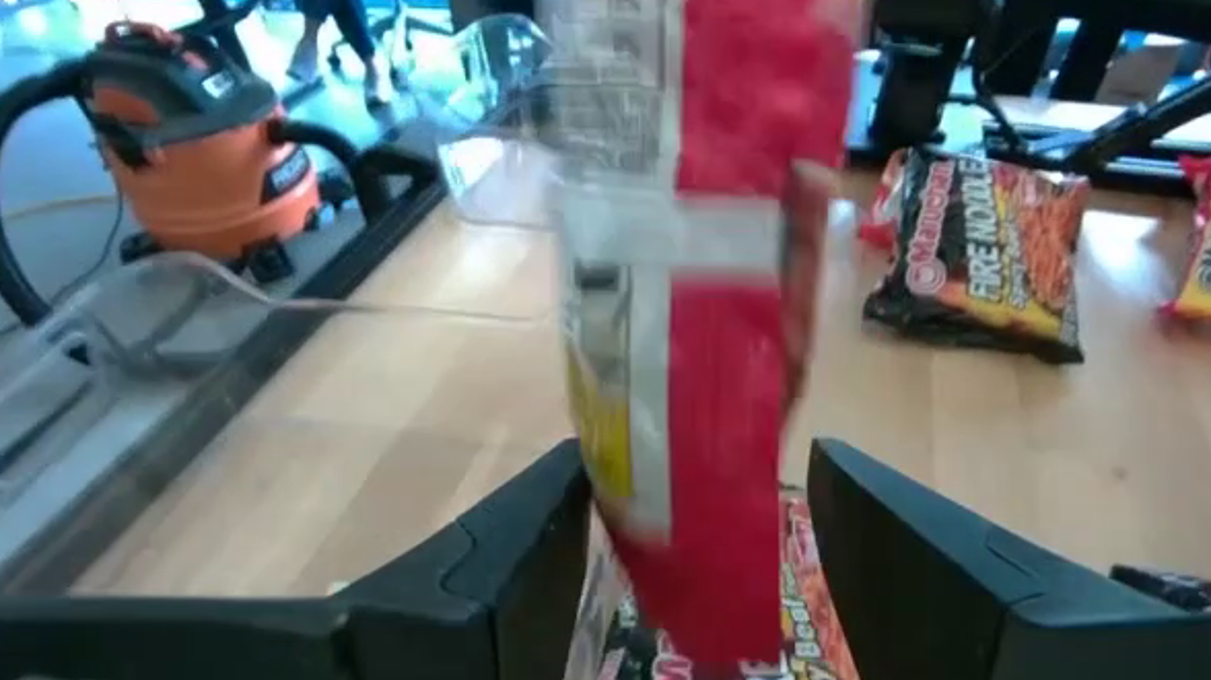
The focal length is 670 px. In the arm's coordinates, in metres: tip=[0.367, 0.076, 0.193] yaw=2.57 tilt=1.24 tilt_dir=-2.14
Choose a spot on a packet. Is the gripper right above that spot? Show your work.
Packet: pixel (975, 289)
Where the gripper would land: (697, 463)
Gap right in the picture ≈ 0.196 m
Gap up in the picture ≈ 0.264 m
Picture right, in the arm's axes = (cos(yaw), sin(yaw)) = (cos(2.57), sin(2.57)) = (-0.841, 0.541)
Picture up, in the arm's axes = (-sin(yaw), cos(yaw)) = (-0.541, -0.841)
Move = gap right × picture right + gap up × picture up = 0.196 × (-0.841, 0.541) + 0.264 × (-0.541, -0.841) = (-0.308, -0.116) m
Target = tip + move = (0.367, 0.076) + (-0.308, -0.116) = (0.059, -0.040) m
Distance to move = √((-0.308)² + (-0.116)²) = 0.329 m
Lined up (within 0.02 m)? 0.329 ≥ 0.02, so no
